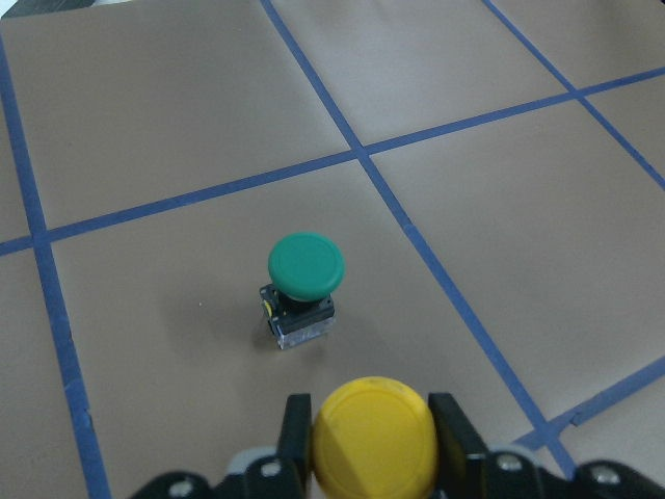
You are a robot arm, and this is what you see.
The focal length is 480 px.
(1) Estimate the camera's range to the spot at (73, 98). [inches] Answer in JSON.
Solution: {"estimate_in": 15.1}
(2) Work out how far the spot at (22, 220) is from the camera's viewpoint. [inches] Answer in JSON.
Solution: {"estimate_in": 12.6}
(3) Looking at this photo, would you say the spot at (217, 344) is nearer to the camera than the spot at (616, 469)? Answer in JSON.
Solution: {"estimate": false}
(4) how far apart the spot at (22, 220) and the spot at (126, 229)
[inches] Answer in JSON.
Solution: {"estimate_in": 2.7}
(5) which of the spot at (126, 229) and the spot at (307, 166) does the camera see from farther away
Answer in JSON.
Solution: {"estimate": "spot at (307, 166)"}
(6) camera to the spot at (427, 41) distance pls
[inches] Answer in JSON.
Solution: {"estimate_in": 19.1}
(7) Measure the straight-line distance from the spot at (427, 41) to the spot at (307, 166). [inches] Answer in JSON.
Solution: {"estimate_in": 8.4}
